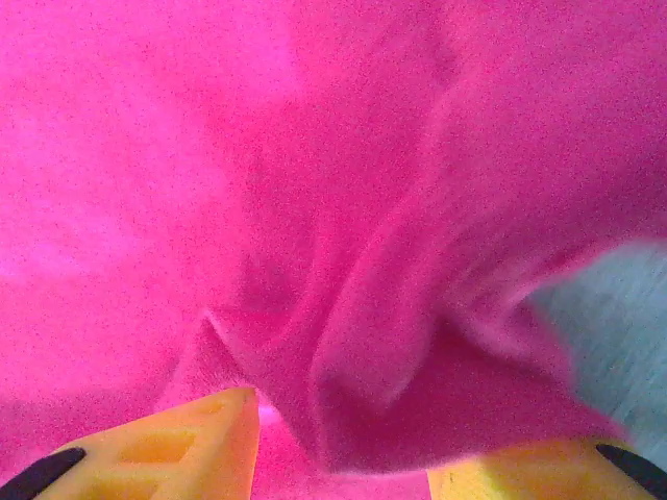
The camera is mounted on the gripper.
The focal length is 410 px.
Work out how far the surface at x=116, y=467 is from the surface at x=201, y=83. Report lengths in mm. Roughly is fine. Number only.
85
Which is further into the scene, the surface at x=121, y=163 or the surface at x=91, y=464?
surface at x=121, y=163
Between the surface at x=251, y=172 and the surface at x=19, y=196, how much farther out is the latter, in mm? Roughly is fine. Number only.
23
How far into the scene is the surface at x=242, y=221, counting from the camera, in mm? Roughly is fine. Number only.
106
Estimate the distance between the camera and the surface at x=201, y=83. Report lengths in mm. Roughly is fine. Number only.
102
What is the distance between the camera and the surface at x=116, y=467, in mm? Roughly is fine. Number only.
60
